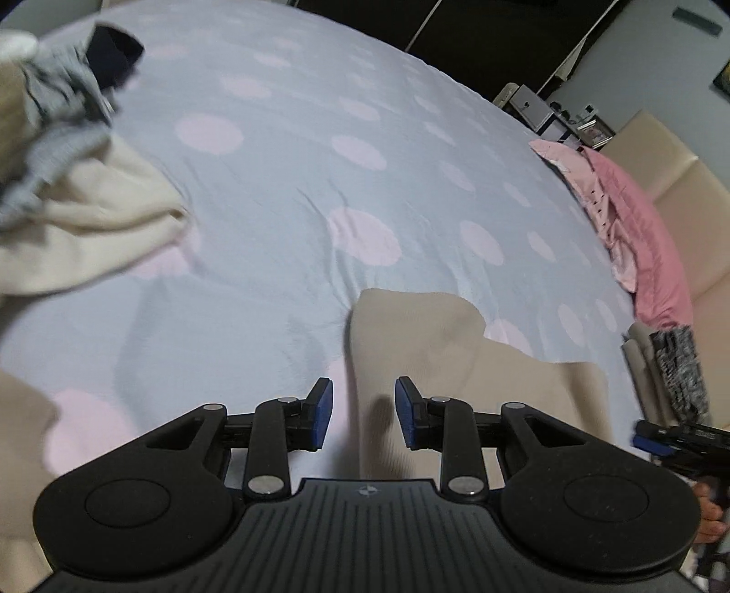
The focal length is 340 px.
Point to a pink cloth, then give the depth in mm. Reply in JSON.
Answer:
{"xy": [639, 219], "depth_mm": 710}

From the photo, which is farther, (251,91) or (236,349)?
(251,91)

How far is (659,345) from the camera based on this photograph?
1.368 feet

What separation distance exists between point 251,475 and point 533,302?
0.389 metres

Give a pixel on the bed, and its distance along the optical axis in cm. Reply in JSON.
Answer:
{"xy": [320, 151], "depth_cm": 33.1}

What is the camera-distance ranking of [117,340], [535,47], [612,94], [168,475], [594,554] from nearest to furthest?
[594,554] < [168,475] < [117,340] < [612,94] < [535,47]

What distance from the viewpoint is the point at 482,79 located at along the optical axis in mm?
1664

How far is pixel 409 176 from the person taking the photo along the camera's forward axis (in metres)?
0.390

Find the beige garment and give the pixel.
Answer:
[456,365]

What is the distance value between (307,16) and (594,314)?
108.8cm

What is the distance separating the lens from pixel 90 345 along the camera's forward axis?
139mm

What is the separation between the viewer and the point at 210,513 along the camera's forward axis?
0.049 metres

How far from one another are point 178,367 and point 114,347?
39 millimetres

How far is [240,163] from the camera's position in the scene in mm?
267

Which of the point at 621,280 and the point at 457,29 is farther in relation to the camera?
the point at 457,29

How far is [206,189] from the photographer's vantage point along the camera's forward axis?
233 millimetres

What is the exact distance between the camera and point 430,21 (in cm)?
139.5

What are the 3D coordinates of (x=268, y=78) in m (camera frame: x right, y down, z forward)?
(-0.139, -0.320, 0.385)

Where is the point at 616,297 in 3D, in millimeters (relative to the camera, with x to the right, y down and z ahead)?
(532, -25, 596)

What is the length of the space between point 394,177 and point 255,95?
20.1 cm
